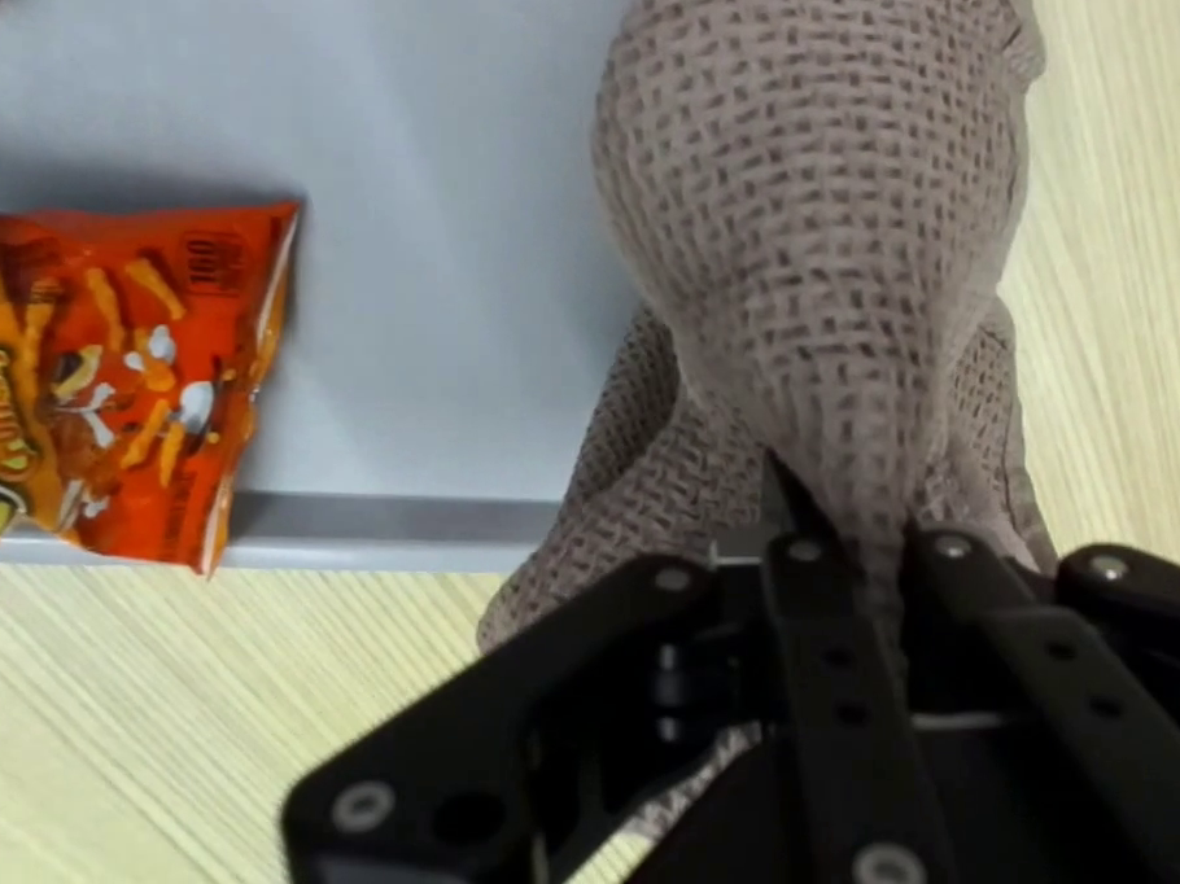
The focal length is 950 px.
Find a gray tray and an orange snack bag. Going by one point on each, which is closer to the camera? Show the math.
Gray tray: at (169, 78), depth ≈ 25.6 cm
Orange snack bag: at (18, 302), depth ≈ 22.0 cm
Compare the depths: 22.0 < 25.6
Closer to the camera: orange snack bag
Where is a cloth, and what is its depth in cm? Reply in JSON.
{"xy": [808, 130], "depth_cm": 14.1}
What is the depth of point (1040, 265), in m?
0.323
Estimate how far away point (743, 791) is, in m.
0.086
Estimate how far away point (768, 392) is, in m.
0.142
